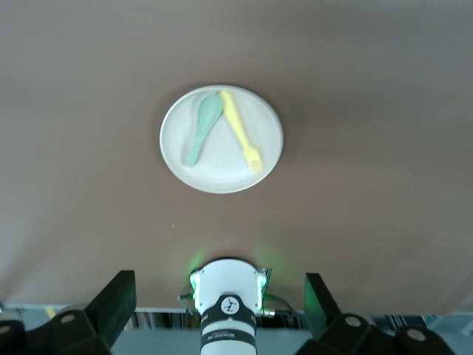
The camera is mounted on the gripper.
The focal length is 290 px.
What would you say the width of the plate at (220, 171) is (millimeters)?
201 millimeters
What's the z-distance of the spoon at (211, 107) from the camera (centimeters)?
44.2 centimeters
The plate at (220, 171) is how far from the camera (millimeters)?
524 millimeters
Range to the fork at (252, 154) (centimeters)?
49.8 centimeters
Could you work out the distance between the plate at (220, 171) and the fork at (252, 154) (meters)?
0.069 meters
